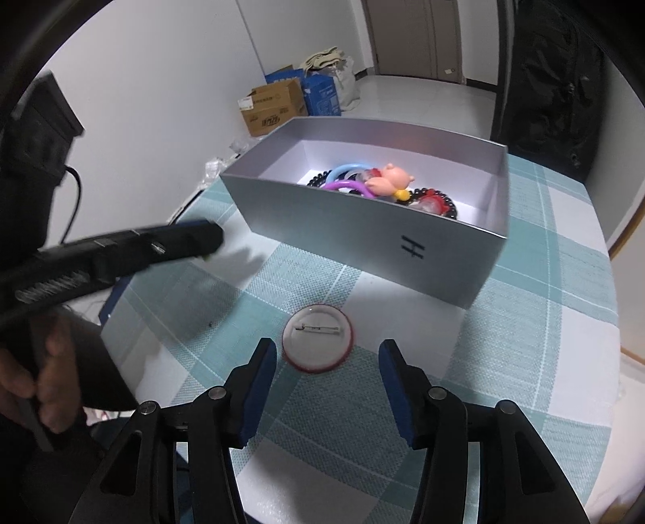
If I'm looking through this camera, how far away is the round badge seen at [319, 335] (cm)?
14.1 cm

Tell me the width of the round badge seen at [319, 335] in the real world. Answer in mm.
41 mm

